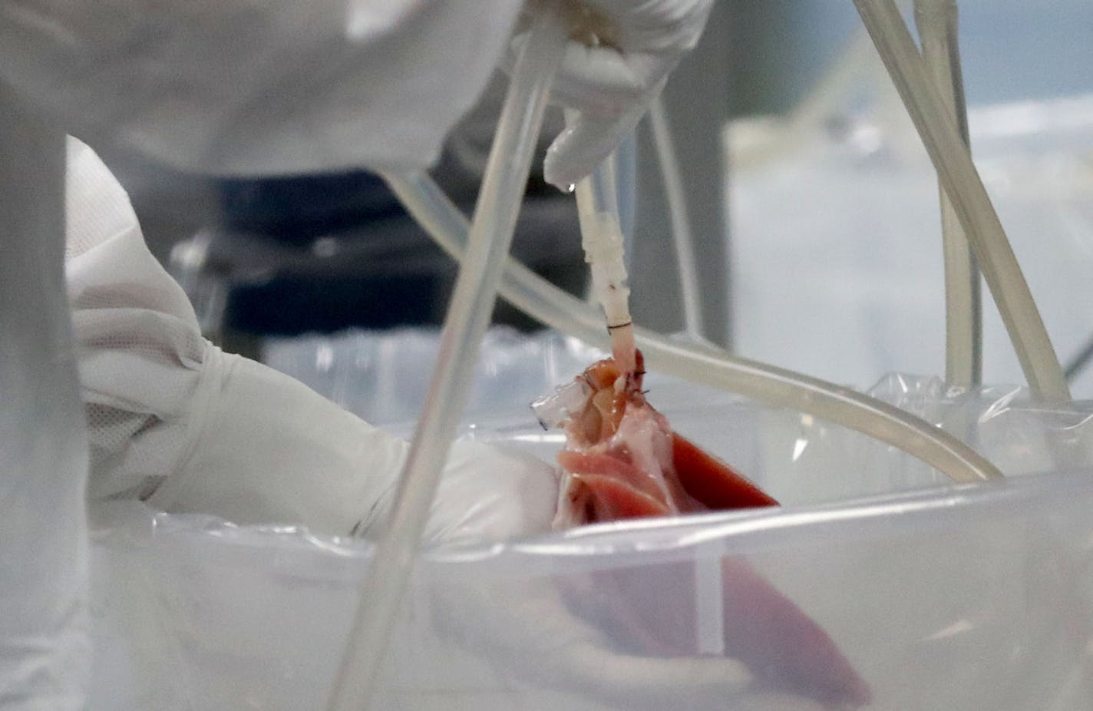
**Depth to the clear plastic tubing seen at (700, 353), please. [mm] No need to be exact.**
850

